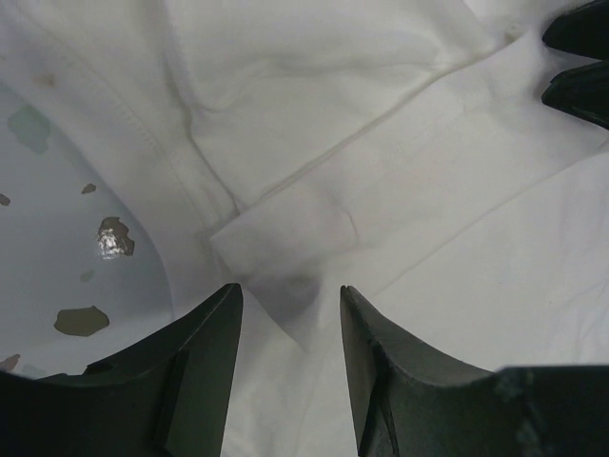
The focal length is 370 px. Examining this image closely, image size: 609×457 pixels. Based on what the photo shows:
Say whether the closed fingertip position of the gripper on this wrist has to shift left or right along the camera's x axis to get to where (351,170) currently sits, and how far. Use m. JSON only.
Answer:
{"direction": "right", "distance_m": 0.027}

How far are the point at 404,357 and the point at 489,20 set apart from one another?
0.16 meters

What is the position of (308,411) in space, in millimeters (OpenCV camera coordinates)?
(-1, 104, 212)

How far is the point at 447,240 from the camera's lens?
0.664 feet

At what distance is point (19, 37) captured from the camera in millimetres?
114

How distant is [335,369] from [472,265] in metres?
0.10

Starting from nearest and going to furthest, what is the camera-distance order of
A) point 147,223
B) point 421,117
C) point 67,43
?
1. point 67,43
2. point 147,223
3. point 421,117

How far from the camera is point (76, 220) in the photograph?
137 millimetres

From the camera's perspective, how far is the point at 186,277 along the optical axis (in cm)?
15.9

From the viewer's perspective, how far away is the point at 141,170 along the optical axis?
0.14m

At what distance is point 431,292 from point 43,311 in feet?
0.62

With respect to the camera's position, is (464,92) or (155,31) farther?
(464,92)

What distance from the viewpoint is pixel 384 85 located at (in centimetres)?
16.1

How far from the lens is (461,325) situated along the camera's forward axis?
233 mm

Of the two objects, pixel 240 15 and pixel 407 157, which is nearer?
pixel 240 15

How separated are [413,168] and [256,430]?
163 mm

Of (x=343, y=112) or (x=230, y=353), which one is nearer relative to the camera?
(x=230, y=353)

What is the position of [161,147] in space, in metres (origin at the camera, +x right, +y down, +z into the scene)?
(-0.056, -0.032, 0.139)

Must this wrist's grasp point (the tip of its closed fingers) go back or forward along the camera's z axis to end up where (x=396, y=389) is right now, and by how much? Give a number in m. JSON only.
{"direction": "back", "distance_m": 0.088}

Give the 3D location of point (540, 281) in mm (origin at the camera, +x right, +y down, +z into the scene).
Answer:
(154, 33, 247)

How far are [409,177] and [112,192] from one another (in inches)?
5.11

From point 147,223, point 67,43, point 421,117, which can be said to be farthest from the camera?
point 421,117

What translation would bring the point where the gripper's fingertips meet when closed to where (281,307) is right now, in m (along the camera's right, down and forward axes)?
(-0.006, 0.013, 0.031)

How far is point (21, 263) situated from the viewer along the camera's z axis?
0.14 metres

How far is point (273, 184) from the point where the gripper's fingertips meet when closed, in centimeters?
4.6

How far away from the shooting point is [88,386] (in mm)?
45

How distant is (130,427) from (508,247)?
0.738ft
